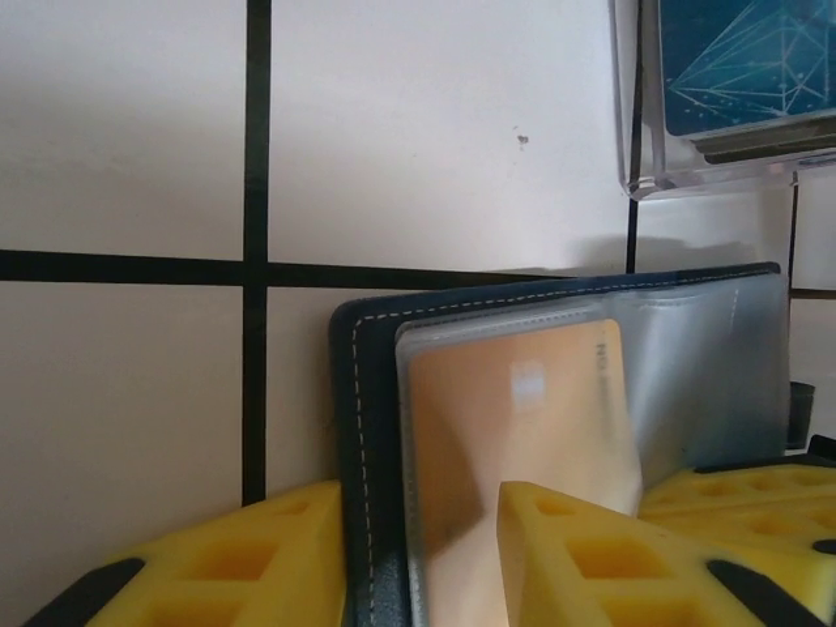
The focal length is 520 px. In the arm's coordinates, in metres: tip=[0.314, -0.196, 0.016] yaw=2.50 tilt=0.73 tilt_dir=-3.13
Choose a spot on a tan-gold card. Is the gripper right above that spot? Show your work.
Tan-gold card: at (523, 418)
Spot straight below the gripper: (423, 504)
Offset right in the image ≈ 0.021 m
Offset up in the image ≈ 0.013 m
Image right, in the arm's axes = (cos(yaw), sin(yaw)) = (cos(2.50), sin(2.50)) = (-0.801, 0.598)
Image up, in the arm's axes = (-sin(yaw), cos(yaw)) = (-0.598, -0.801)
Move = offset right × image right + offset up × image up = 0.021 × (-0.801, 0.598) + 0.013 × (-0.598, -0.801) = (-0.025, 0.002) m
Target = tip + move = (0.314, -0.196) + (-0.025, 0.002) = (0.289, -0.194) m
Distance to move = √((-0.025)² + 0.002²) = 0.025 m
Lined up (within 0.02 m)? 0.025 ≥ 0.02, so no
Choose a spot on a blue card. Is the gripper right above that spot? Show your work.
Blue card: at (745, 67)
Spot straight below the gripper: (423, 504)
Offset right in the image ≈ 0.077 m
Offset up in the image ≈ 0.090 m
Image right, in the arm's axes = (cos(yaw), sin(yaw)) = (cos(2.50), sin(2.50)) = (-0.801, 0.598)
Image up, in the arm's axes = (-sin(yaw), cos(yaw)) = (-0.598, -0.801)
Move = offset right × image right + offset up × image up = 0.077 × (-0.801, 0.598) + 0.090 × (-0.598, -0.801) = (-0.115, -0.026) m
Target = tip + move = (0.314, -0.196) + (-0.115, -0.026) = (0.199, -0.222) m
Distance to move = √((-0.115)² + (-0.026)²) = 0.118 m
Lined up (within 0.02 m)? 0.118 ≥ 0.02, so no
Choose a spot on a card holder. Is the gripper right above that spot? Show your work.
Card holder: at (627, 144)
Spot straight below the gripper: (423, 504)
Offset right in the image ≈ 0.070 m
Offset up in the image ≈ 0.077 m
Image right, in the arm's axes = (cos(yaw), sin(yaw)) = (cos(2.50), sin(2.50)) = (-0.801, 0.598)
Image up, in the arm's axes = (-sin(yaw), cos(yaw)) = (-0.598, -0.801)
Move = offset right × image right + offset up × image up = 0.070 × (-0.801, 0.598) + 0.077 × (-0.598, -0.801) = (-0.102, -0.020) m
Target = tip + move = (0.314, -0.196) + (-0.102, -0.020) = (0.212, -0.216) m
Distance to move = √((-0.102)² + (-0.020)²) = 0.104 m
Lined up (within 0.02 m)? 0.104 ≥ 0.02, so no
